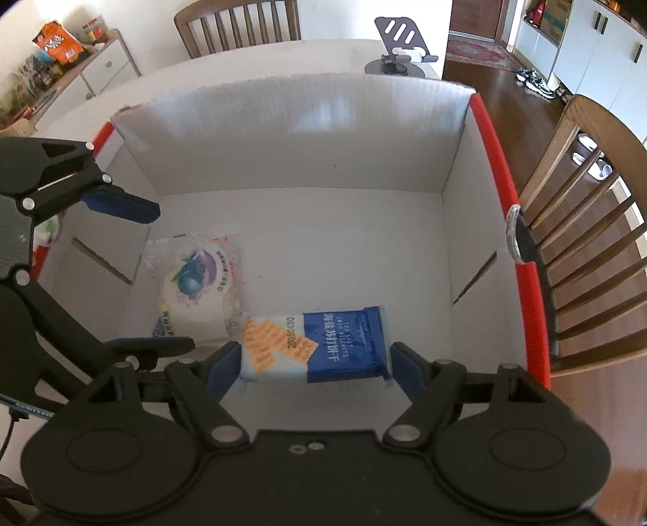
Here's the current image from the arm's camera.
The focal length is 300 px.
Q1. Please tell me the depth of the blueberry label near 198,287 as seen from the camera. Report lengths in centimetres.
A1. About 17.9cm from the camera.

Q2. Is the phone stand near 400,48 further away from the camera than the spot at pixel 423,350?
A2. yes

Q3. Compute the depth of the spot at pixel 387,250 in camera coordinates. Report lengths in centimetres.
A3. Roughly 22.3cm.

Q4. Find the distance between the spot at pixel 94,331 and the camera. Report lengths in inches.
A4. It's 7.4in away.

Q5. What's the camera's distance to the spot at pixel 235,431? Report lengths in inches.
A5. 2.2in, roughly.

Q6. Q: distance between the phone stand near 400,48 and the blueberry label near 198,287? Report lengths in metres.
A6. Around 0.340m.

